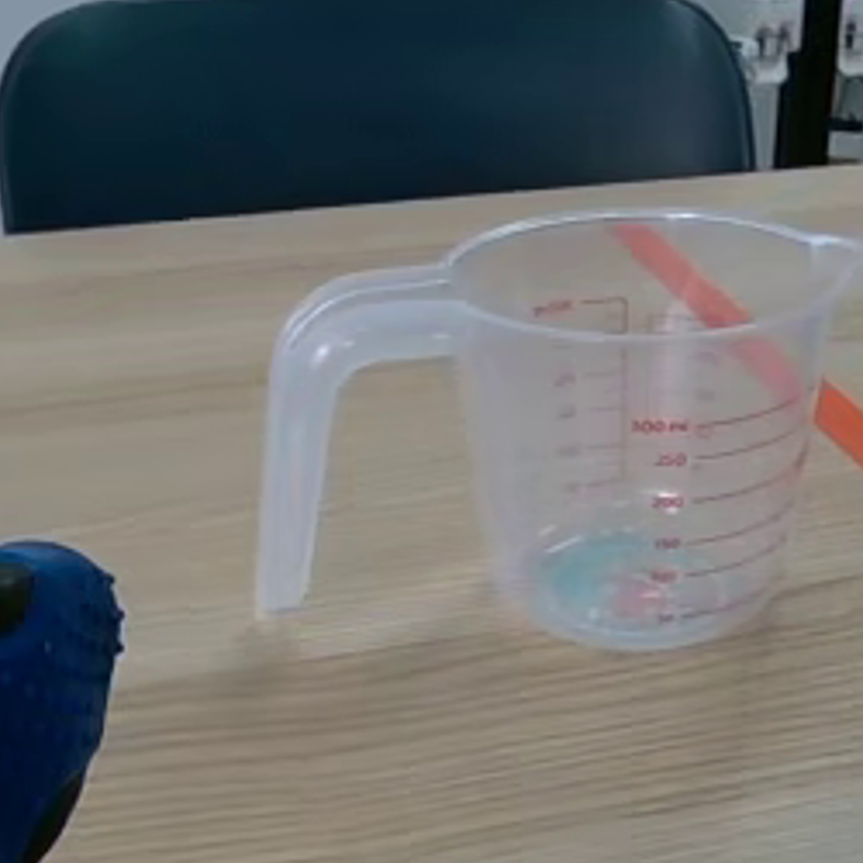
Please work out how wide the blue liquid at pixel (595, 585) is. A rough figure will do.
30 millimetres.
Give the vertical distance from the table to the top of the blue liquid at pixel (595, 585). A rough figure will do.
31 millimetres.
